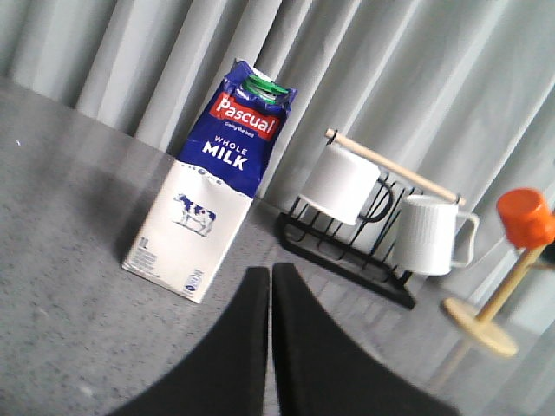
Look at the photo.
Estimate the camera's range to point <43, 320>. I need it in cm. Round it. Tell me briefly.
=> The distance between the lens and point <43, 320> is 27 cm.
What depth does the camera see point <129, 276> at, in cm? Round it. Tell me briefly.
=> Relative to the camera, point <129, 276> sits at a depth of 36 cm.
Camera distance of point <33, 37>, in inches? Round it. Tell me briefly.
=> The distance between the lens and point <33, 37> is 27 in.
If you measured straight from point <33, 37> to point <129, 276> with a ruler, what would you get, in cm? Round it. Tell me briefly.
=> The real-world distance between point <33, 37> and point <129, 276> is approximately 53 cm.
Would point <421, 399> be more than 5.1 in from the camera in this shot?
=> No
